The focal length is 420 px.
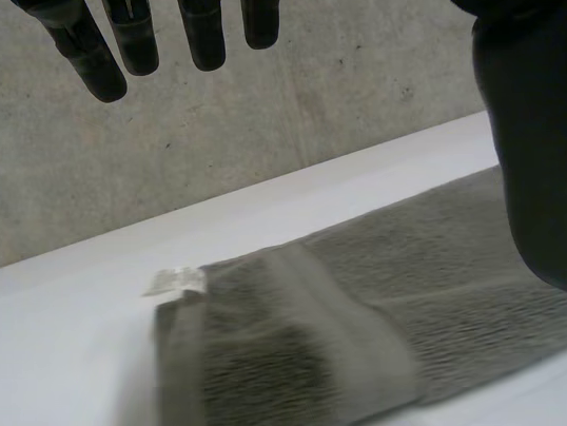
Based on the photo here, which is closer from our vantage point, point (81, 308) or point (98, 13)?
point (81, 308)

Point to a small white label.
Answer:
[175, 281]

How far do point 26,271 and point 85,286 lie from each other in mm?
156

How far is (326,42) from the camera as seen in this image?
2.173 feet

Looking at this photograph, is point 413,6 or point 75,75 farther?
point 413,6

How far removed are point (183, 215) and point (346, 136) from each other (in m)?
0.305

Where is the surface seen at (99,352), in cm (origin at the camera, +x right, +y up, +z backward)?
(-14.1, -10.7, -31.3)

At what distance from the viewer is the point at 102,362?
11.86 inches

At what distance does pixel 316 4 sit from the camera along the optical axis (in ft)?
2.116

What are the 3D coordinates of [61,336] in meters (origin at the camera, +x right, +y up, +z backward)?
(-0.188, -0.105, -0.345)

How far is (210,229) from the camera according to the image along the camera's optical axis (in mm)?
511

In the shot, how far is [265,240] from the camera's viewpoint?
0.435 meters

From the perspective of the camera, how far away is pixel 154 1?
0.575 meters

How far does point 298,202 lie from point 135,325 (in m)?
0.255

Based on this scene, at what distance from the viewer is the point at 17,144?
565mm

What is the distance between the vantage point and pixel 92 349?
32.0cm

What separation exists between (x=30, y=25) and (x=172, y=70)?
0.629 ft

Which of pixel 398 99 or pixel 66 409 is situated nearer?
pixel 66 409
